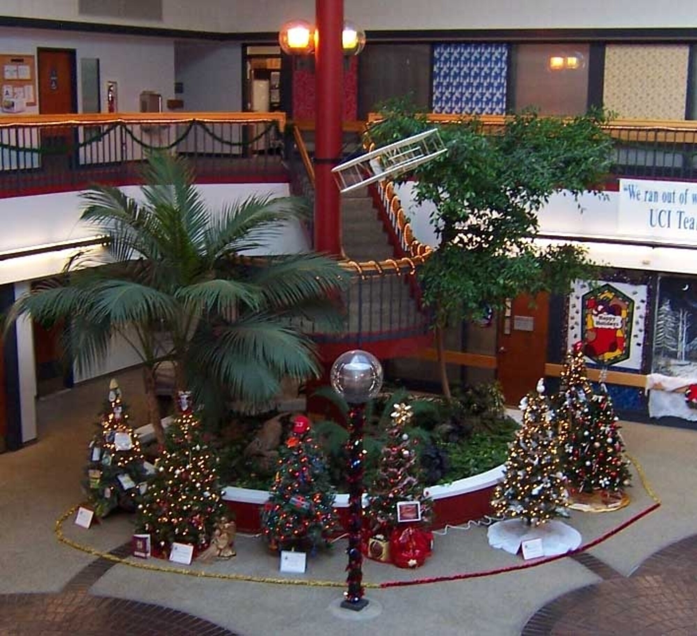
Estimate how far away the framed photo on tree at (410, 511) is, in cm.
1146.9
